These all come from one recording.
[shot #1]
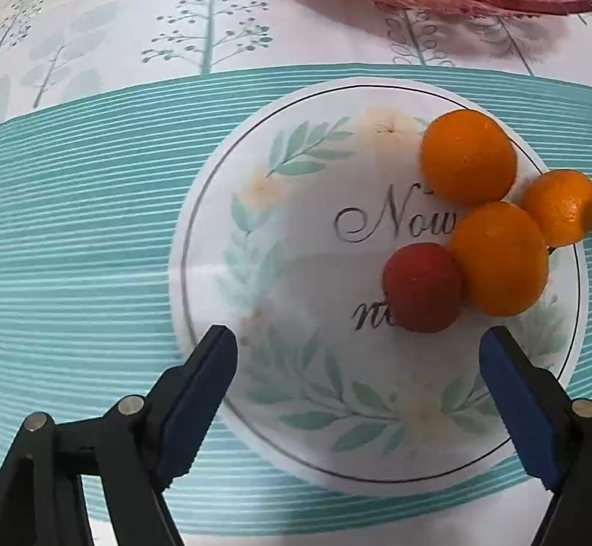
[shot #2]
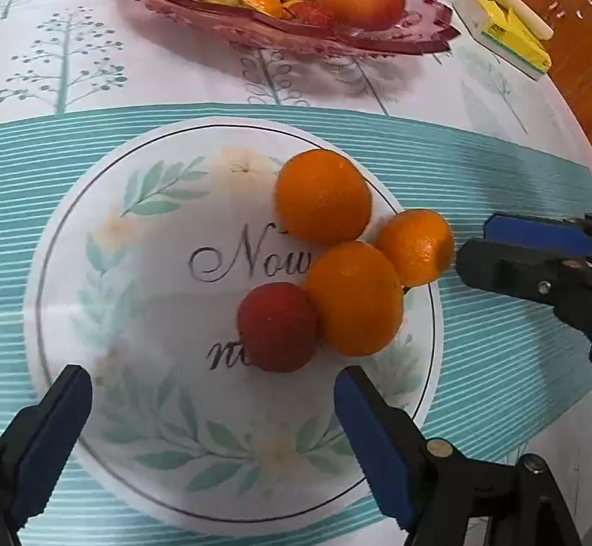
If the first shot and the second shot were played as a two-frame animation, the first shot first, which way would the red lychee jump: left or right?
left

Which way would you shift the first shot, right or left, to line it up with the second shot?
left

